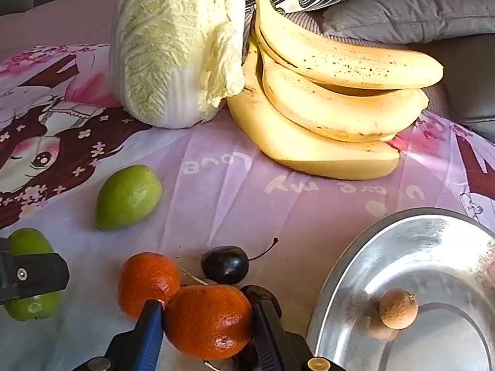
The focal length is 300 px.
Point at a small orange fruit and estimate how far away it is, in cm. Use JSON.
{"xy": [208, 322], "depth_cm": 10.8}
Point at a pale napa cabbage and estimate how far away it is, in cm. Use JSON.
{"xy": [176, 45], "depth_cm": 17.9}
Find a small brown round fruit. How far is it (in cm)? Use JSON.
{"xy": [397, 304], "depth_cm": 15.1}
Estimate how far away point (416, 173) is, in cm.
24.0
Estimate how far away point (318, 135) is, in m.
0.23
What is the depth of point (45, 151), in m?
0.26
